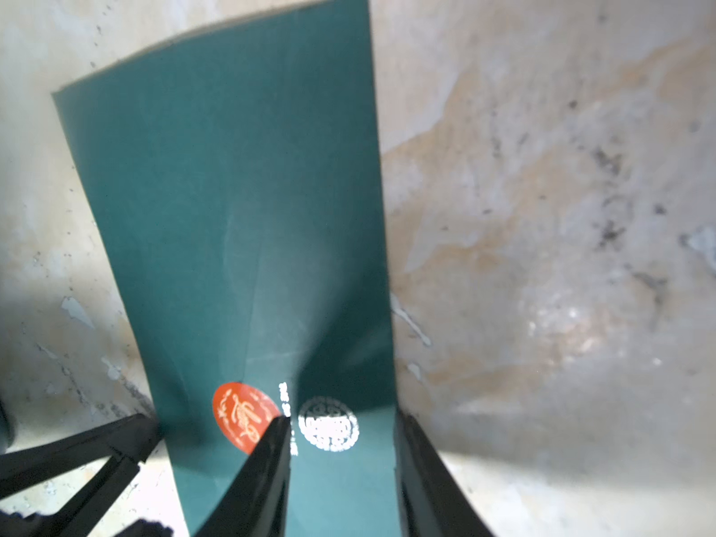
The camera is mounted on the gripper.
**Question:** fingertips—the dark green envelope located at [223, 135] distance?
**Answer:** 9.0 centimeters away.

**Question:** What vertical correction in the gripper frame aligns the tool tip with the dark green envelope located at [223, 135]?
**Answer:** The gripper should go 8.0 centimeters up.

